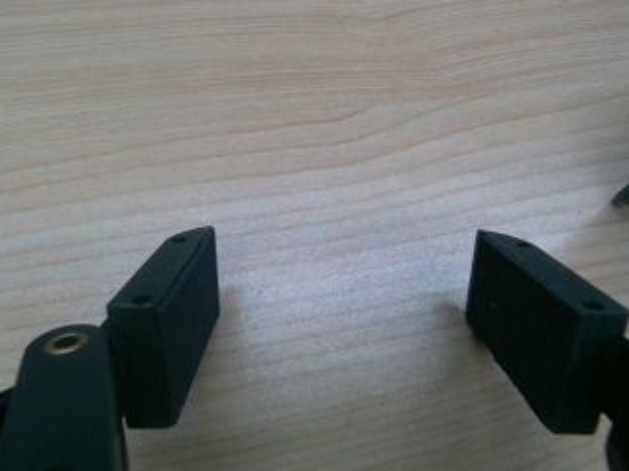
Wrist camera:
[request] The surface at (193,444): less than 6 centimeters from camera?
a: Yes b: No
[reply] b: No
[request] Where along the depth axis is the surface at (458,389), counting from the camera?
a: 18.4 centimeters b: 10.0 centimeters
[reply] b: 10.0 centimeters
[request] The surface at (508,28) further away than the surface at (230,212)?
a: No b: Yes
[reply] b: Yes
